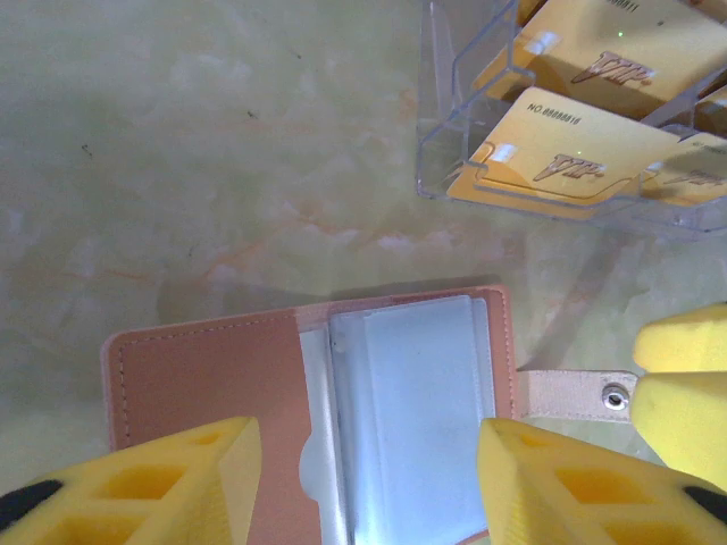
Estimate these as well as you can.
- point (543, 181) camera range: 0.192 metres.
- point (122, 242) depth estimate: 0.138 metres.
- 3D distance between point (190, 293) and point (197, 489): 0.094 metres.
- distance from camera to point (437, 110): 0.192 metres.
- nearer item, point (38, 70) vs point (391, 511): Point (38, 70).
